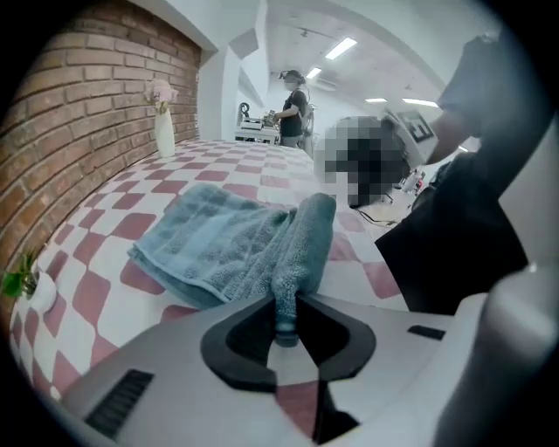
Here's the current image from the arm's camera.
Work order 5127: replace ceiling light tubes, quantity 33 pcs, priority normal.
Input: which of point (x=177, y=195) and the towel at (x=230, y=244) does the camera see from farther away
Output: Point (x=177, y=195)
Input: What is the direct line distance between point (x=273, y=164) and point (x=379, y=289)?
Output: 47.6 centimetres
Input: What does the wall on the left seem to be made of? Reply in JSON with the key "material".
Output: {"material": "brick"}
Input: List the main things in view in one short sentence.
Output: In view are a cloth, a checked table surface, a white vase with pink flowers, a small potted plant, a wall, ceiling lights, people and a gripper.
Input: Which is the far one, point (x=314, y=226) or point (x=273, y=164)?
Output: Point (x=273, y=164)
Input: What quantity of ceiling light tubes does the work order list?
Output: 33 pcs
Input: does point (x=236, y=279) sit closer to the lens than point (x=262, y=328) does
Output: No
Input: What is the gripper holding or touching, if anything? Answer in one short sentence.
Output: The gripper is holding the edge of a blue-grey towel.
